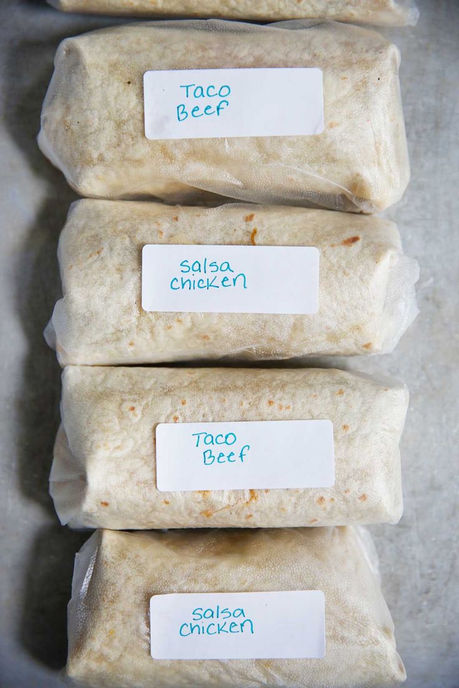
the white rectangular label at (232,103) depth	35.3 cm.
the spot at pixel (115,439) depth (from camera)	34.9 cm.
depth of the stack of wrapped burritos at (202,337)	35.7 cm.
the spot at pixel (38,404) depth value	38.8 cm.
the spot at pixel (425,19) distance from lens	39.6 cm.
